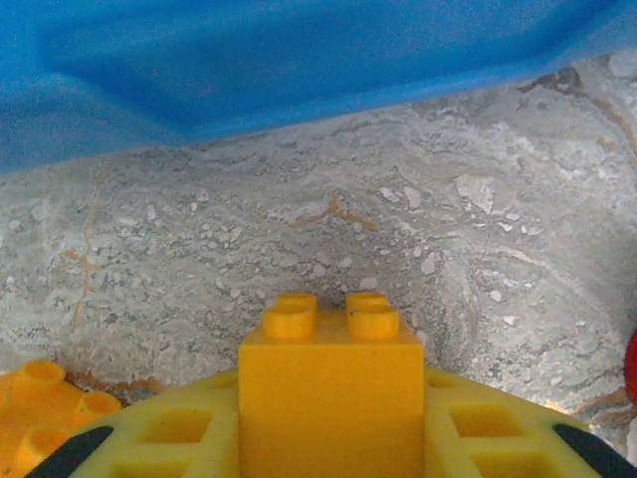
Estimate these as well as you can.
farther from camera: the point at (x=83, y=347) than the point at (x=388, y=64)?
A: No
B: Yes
B

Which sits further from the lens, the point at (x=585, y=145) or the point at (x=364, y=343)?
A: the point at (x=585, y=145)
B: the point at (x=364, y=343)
A

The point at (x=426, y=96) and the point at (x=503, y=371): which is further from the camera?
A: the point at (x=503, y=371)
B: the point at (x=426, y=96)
A

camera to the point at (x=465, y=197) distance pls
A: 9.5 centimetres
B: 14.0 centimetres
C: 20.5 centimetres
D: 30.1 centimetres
A

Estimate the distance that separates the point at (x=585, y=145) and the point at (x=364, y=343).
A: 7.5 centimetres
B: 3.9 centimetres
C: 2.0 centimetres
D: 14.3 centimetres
A

